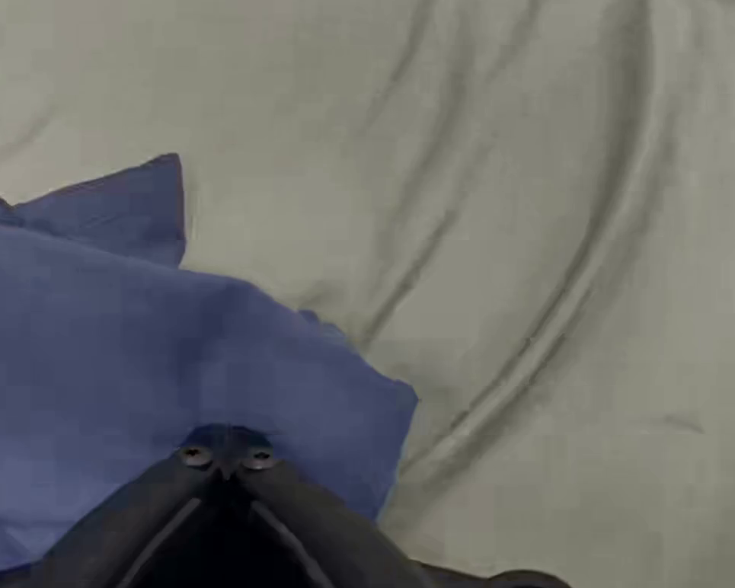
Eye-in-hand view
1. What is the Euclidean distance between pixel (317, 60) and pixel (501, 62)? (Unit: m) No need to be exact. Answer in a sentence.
Measured in 3D, the distance from pixel (317, 60) to pixel (501, 62) is 0.08 m.
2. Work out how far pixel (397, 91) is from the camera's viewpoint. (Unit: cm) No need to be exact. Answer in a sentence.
In camera coordinates, pixel (397, 91) has a depth of 16 cm.
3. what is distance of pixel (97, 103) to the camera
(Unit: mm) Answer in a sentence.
The camera sees pixel (97, 103) at a depth of 177 mm.
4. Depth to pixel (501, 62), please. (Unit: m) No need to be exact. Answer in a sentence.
The estimated depth of pixel (501, 62) from the camera is 0.16 m.
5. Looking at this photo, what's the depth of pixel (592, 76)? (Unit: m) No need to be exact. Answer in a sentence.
The distance between the lens and pixel (592, 76) is 0.15 m.
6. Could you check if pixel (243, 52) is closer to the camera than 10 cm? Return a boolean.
false
